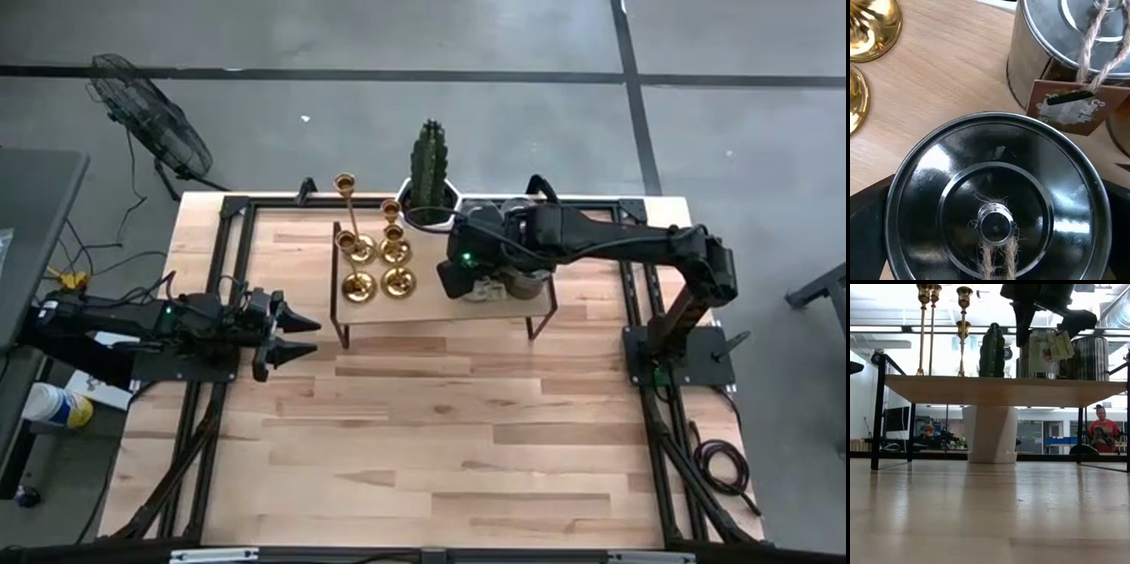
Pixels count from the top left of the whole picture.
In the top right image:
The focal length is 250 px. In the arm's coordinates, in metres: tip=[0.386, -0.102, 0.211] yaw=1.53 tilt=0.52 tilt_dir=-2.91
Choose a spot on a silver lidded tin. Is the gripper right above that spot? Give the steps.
Silver lidded tin: at (991, 187)
Where the gripper would land: (996, 183)
Offset right in the image ≈ 0.000 m
Offset up in the image ≈ -0.001 m
Image right, in the arm's axes = (cos(yaw), sin(yaw)) = (cos(1.53), sin(1.53)) = (0.041, 0.999)
Image up, in the arm's axes = (-sin(yaw), cos(yaw)) = (-0.999, 0.041)
Move = offset right × image right + offset up × image up = 0.000 × (0.041, 0.999) + (-0.001) × (-0.999, 0.041) = (0.001, 0.000) m
New position = tip + move = (0.386, -0.102) + (0.001, 0.000) = (0.387, -0.102) m
Distance to move = √(0.001² + 0.000²) = 0.001 m
Lined up (within 0.02 m)? 0.001 < 0.02, so yes
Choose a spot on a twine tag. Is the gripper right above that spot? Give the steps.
Twine tag: at (1077, 107)
Where the gripper would land: (996, 183)
Offset right in the image ≈ 0.038 m
Offset up in the image ≈ 0.034 m
Image right, in the arm's axes = (cos(yaw), sin(yaw)) = (cos(1.53), sin(1.53)) = (0.041, 0.999)
Image up, in the arm's axes = (-sin(yaw), cos(yaw)) = (-0.999, 0.041)
Move = offset right × image right + offset up × image up = 0.038 × (0.041, 0.999) + 0.034 × (-0.999, 0.041) = (-0.032, 0.039) m
New position = tip + move = (0.386, -0.102) + (-0.032, 0.039) = (0.354, -0.063) m
Distance to move = √((-0.032)² + 0.039²) = 0.050 m
Lined up (within 0.02 m)? 0.050 ≥ 0.02, so no
